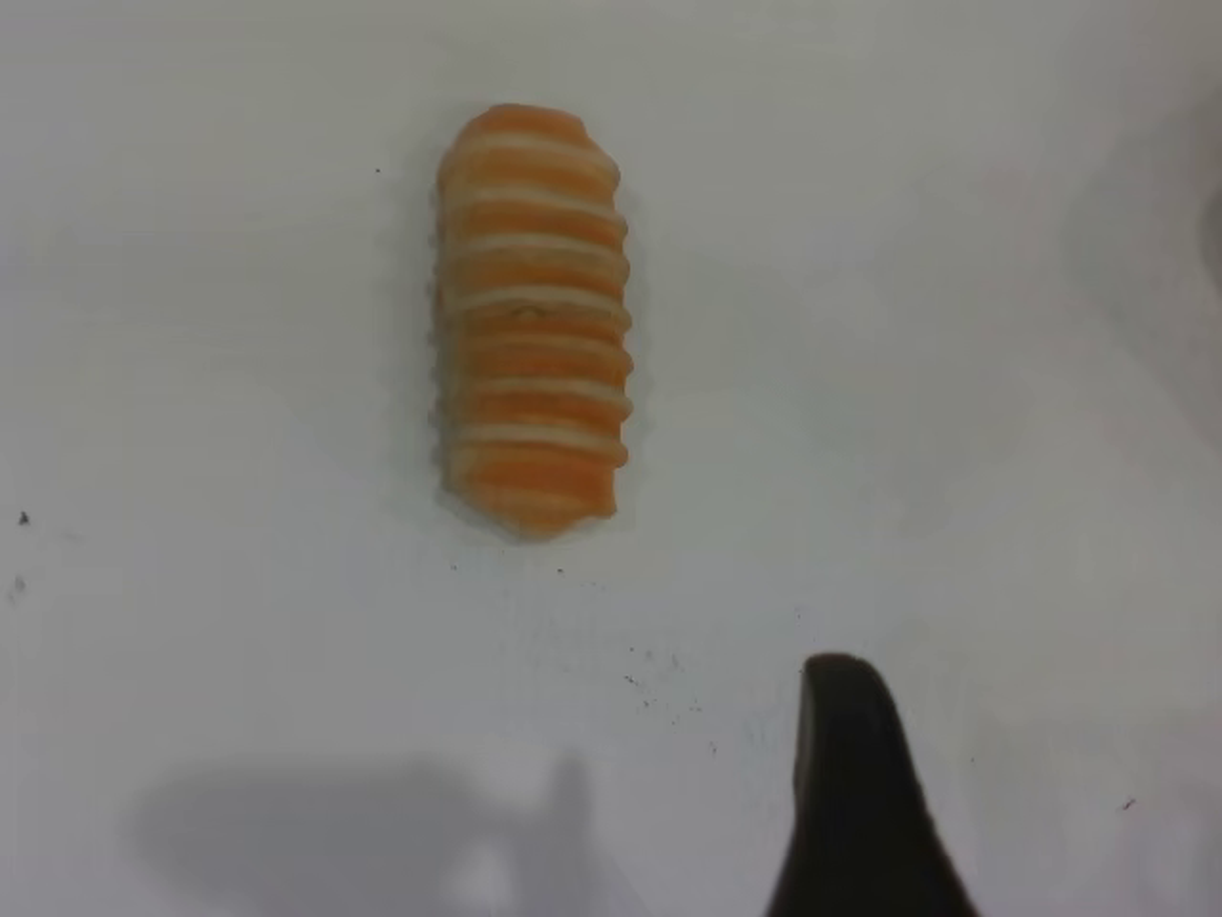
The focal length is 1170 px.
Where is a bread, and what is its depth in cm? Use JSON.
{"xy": [531, 268], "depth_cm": 37.2}
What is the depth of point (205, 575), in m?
0.366
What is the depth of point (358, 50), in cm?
42.6
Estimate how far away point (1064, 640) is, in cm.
41.8
